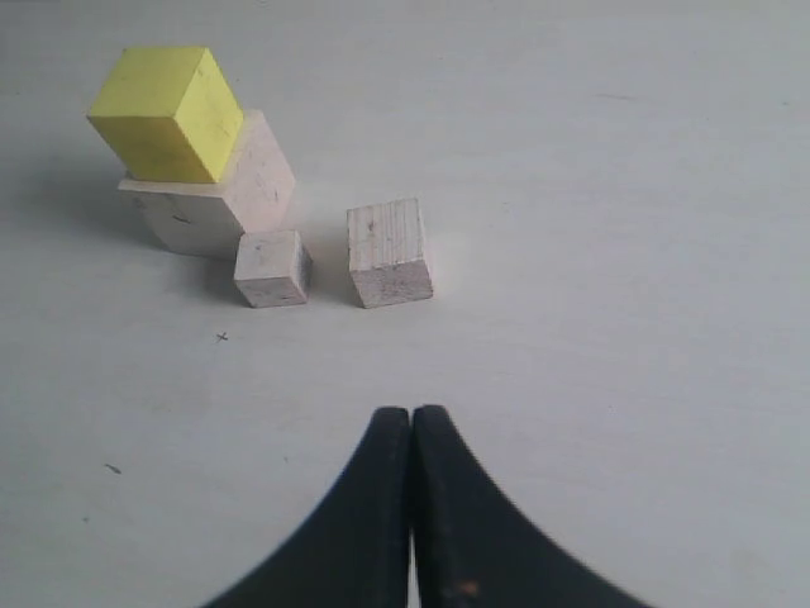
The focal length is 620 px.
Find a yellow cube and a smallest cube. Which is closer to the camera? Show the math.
Yellow cube: pixel (167, 113), depth ≈ 36.0 cm
Smallest cube: pixel (274, 262), depth ≈ 41.8 cm
Depths: 36.0 < 41.8
Closer: yellow cube
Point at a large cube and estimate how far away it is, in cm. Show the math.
Pixel: (198, 218)
Edge pixels: (154, 232), (285, 160)
Apparent span = √((285 - 154)² + (232 - 160)²) = 149 px
Actual span ≈ 11.0 cm
Depth = focal length × actual span / apparent span = 620 × 11.0 / 149 = 45.8 cm
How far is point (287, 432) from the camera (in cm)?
39.6
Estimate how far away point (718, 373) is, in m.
0.363
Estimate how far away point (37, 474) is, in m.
0.414
